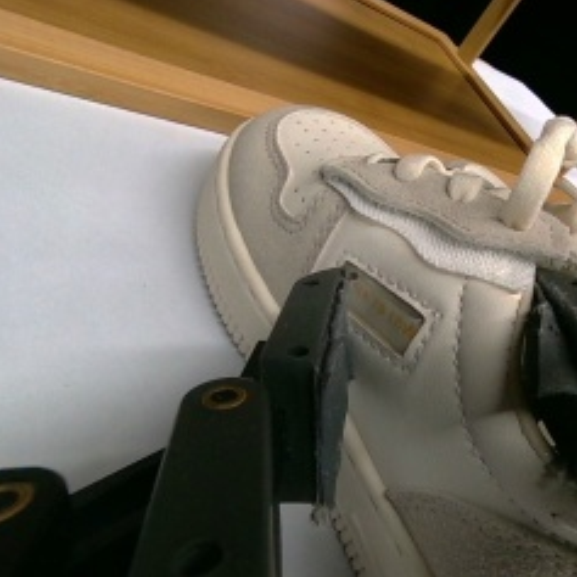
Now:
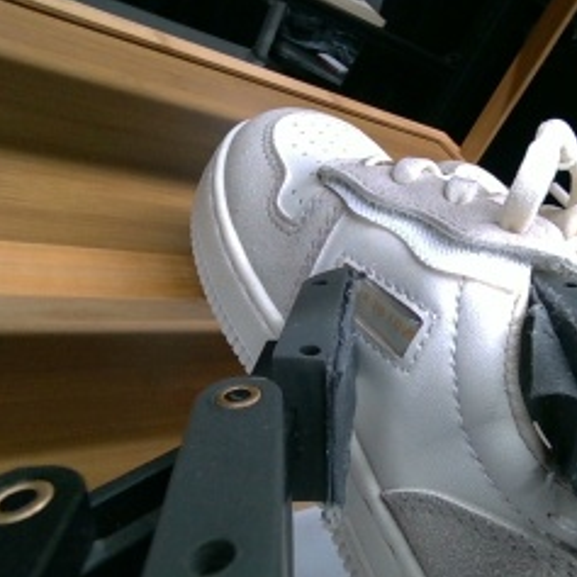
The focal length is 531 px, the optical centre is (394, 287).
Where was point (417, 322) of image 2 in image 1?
moved
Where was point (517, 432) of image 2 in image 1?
moved
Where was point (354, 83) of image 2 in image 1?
out of view
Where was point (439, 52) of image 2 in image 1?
out of view
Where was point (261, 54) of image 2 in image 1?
out of view
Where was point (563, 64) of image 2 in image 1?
out of view
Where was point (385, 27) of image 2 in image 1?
out of view
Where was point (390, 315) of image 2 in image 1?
moved
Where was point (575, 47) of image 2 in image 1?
out of view
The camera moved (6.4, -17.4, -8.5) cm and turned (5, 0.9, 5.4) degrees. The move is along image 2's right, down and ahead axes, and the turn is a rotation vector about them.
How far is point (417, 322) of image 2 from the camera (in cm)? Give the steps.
Match in image 1: it moved, so can't triangulate
Depth by eye ≈ 9.8 cm
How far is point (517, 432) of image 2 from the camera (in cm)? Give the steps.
Match in image 1: it moved, so can't triangulate
Depth by eye ≈ 8.9 cm
